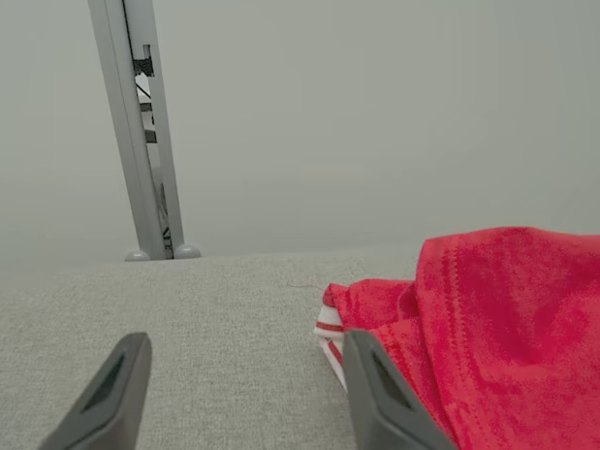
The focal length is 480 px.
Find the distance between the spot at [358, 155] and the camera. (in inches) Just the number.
23.4

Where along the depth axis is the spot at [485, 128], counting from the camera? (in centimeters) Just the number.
59.2

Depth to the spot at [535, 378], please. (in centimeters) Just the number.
18.5

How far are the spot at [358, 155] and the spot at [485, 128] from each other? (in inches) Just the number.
5.8

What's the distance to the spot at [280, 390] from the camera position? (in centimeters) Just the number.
24.1

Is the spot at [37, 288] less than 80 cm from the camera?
yes

